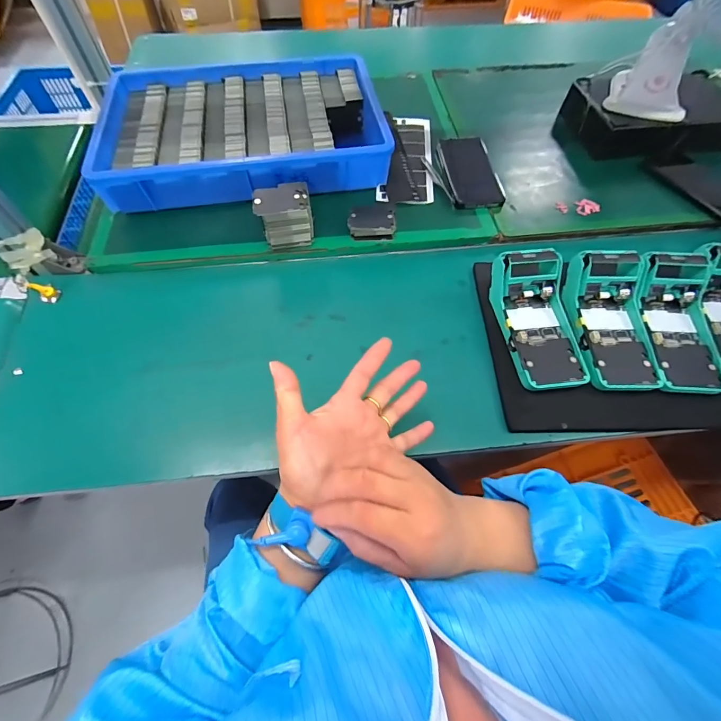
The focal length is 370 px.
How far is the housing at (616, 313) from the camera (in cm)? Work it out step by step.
Endpoints: (599, 251), (619, 390)
Physical span ≈ 17.4 cm
Span in pixels = √((619 - 599)² + (390 - 251)²) = 140 px
Depth = focal length · physical span / span in pixels = 370 · 17.4 / 140 = 46.0 cm
